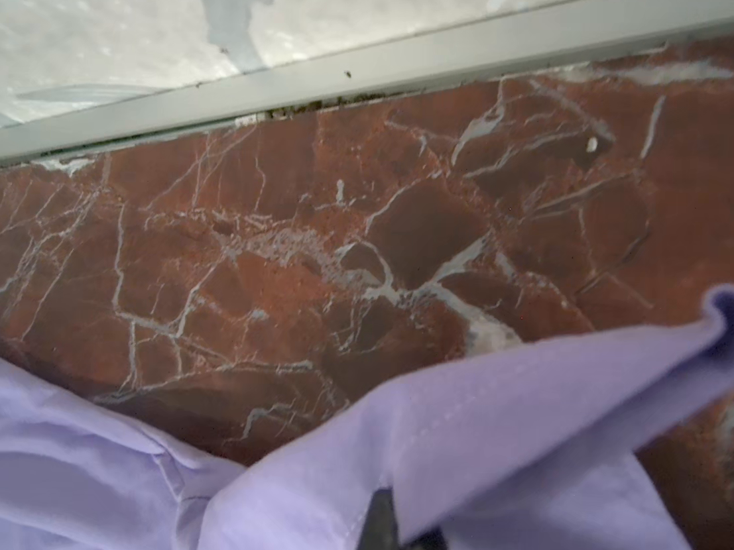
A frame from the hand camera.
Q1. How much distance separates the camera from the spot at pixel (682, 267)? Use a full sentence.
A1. Along the camera's viewing axis, the spot at pixel (682, 267) is 145 mm out.

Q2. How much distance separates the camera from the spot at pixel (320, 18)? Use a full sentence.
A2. Along the camera's viewing axis, the spot at pixel (320, 18) is 205 mm out.

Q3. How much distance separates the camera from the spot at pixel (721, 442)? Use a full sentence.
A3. Along the camera's viewing axis, the spot at pixel (721, 442) is 138 mm out.

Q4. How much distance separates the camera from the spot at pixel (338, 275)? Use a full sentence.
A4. Along the camera's viewing axis, the spot at pixel (338, 275) is 196 mm out.

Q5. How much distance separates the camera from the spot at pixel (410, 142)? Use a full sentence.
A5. Along the camera's viewing axis, the spot at pixel (410, 142) is 187 mm out.

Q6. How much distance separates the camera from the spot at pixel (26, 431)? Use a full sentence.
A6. Along the camera's viewing axis, the spot at pixel (26, 431) is 263 mm out.

